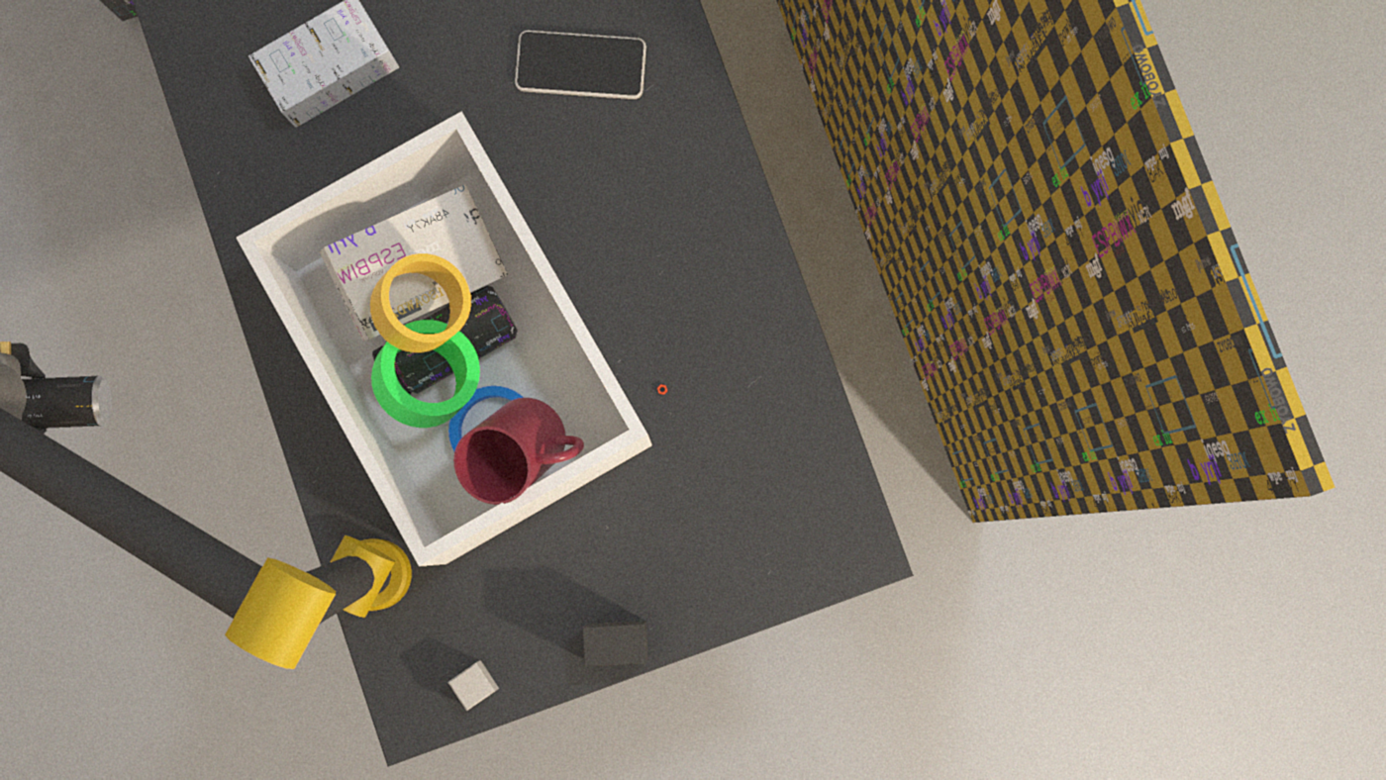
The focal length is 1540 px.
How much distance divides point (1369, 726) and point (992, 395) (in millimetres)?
997

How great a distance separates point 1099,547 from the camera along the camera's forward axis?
2.567 meters

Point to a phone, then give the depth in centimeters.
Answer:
[580,64], 173.8 centimeters

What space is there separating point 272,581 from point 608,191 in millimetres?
732

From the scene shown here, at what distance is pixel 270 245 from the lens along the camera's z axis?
1592mm

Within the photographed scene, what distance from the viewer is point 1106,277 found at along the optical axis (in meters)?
1.457

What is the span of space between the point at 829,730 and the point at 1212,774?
2.075 feet

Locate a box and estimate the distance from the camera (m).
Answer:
(323,61), 1.683 m

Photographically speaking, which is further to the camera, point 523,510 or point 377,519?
point 377,519

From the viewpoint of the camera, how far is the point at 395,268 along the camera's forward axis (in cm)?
153.6

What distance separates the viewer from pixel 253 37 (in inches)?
68.86

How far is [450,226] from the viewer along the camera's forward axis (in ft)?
5.330

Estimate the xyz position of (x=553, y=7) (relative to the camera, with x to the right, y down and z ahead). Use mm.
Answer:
(-158, -435, 1753)

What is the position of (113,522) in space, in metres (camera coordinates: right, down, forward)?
(-0.453, 0.103, 1.204)

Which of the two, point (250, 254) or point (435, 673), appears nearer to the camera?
point (250, 254)

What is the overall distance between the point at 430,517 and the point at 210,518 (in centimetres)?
104.4

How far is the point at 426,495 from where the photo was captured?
1694 millimetres

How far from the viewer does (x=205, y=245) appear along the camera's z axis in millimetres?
2616

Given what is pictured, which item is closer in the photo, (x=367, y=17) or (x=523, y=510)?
(x=523, y=510)
